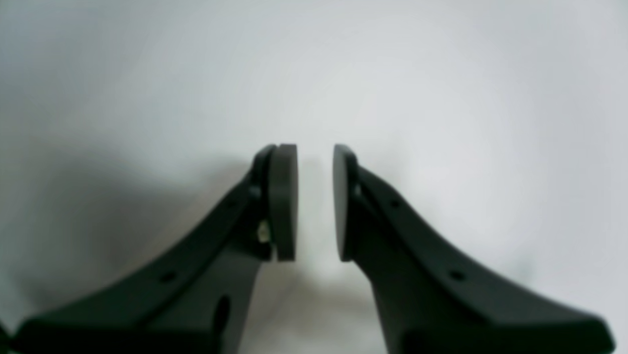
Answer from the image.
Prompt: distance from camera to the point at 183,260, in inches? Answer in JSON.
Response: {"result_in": 2.4}

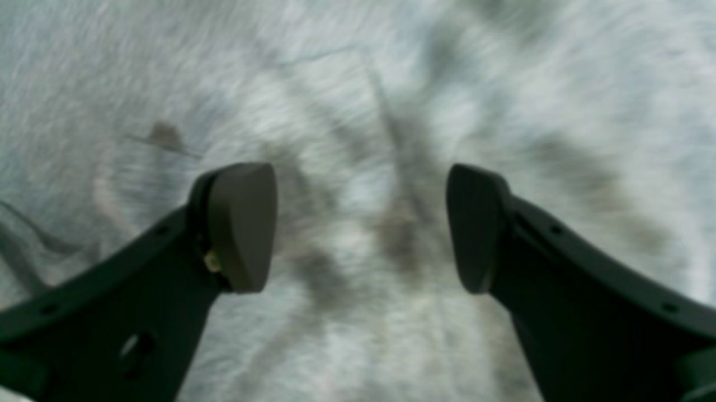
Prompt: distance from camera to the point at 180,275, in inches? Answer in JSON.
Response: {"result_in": 2.8}

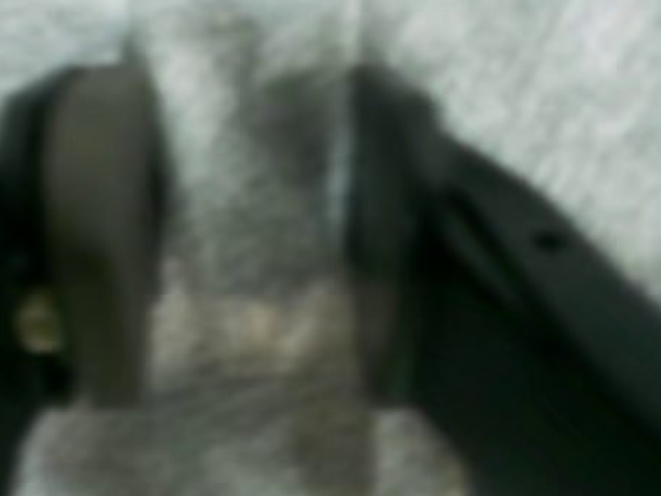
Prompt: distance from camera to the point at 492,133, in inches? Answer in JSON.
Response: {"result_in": 4.6}

